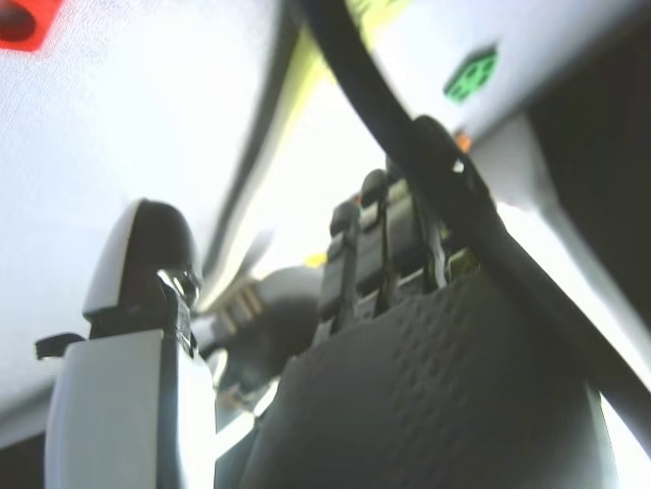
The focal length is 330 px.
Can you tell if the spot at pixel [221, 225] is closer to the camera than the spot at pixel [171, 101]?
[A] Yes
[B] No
B
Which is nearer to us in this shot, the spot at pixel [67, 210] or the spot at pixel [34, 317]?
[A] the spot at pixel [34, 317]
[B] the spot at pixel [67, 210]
B
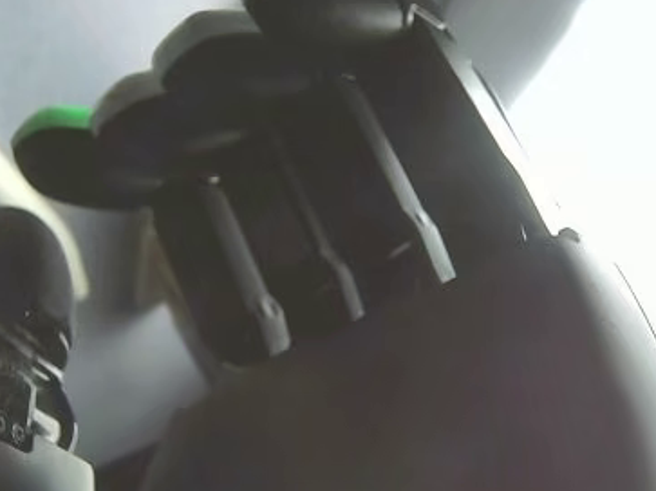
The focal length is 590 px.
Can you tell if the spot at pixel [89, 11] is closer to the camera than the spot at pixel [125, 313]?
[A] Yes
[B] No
A
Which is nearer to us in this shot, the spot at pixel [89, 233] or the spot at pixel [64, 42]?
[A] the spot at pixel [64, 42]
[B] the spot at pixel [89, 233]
A
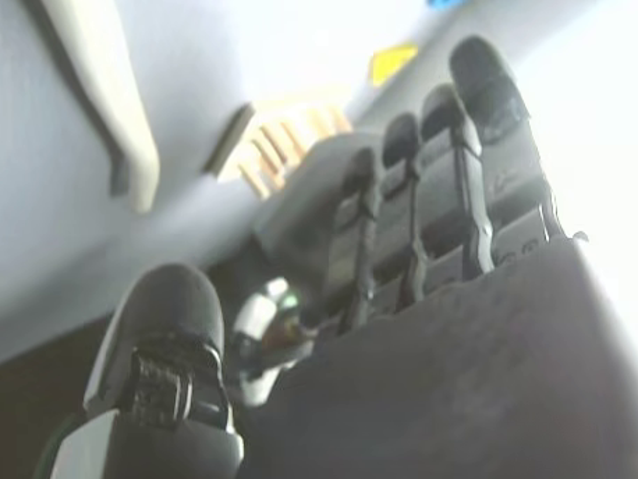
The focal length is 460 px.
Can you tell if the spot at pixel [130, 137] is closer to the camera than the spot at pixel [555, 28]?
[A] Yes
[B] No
A
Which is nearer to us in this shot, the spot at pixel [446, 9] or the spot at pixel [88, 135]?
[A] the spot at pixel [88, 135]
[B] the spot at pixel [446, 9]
A
